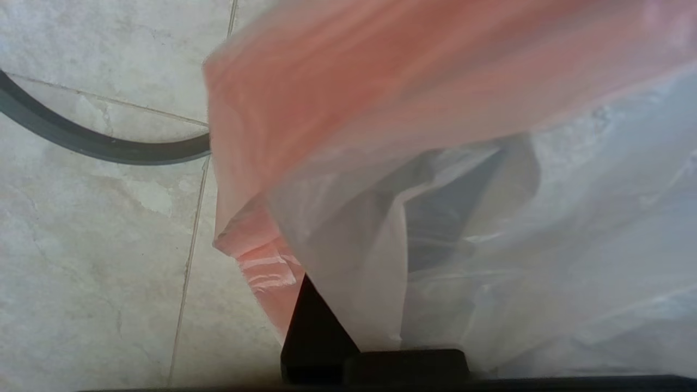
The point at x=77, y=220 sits 14.0 in from the camera.
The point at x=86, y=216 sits 14.1 in from the camera.
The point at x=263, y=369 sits 18.2 in from the camera.
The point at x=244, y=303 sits 16.6 in from the camera.
